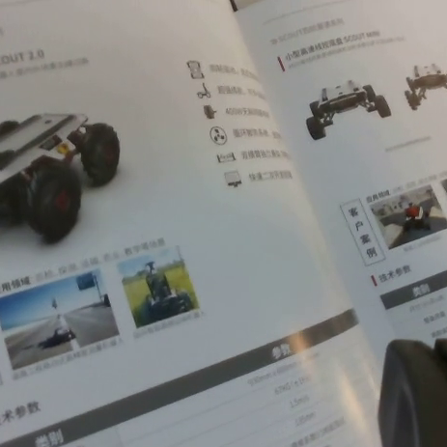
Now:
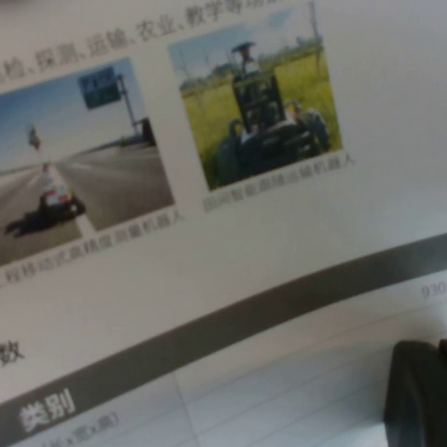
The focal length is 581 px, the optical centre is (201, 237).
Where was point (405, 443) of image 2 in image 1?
on the gripper
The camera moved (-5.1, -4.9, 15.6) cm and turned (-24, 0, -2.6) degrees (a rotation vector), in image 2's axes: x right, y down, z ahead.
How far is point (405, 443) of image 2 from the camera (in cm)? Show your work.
Match in image 1: it moves with the camera, so can't triangulate
Estimated depth ~ 10.1 cm
